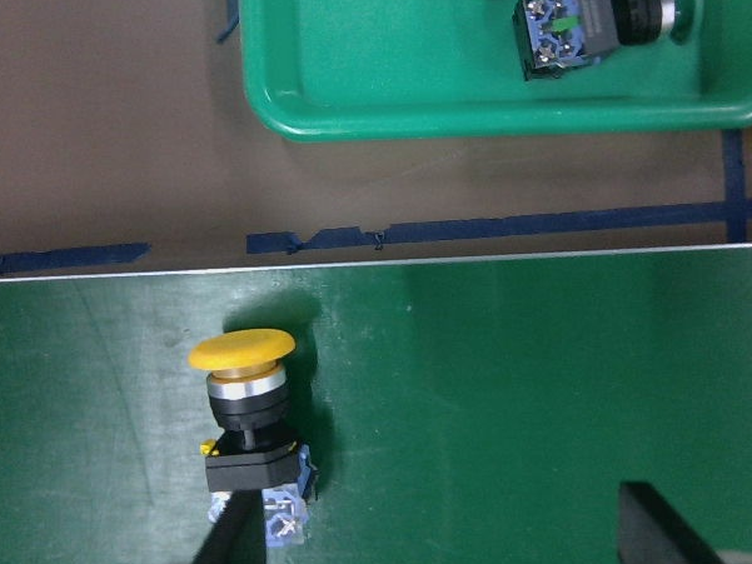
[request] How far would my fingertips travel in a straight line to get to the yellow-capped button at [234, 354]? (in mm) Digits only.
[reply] 95
